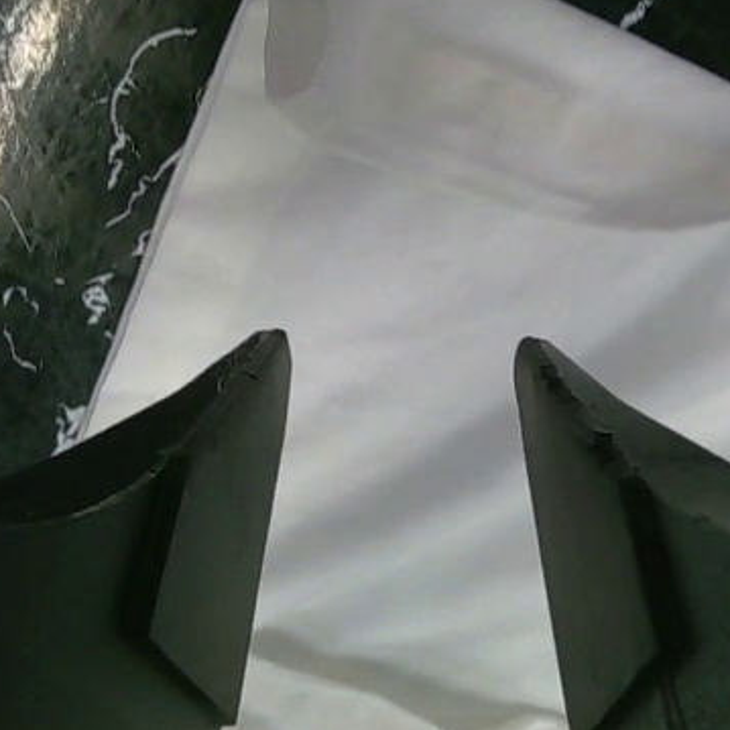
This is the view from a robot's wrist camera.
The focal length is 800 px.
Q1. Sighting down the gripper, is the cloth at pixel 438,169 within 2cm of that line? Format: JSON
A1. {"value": true}

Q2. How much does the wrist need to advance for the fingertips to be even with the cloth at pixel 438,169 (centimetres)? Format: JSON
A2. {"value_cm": 5.5}

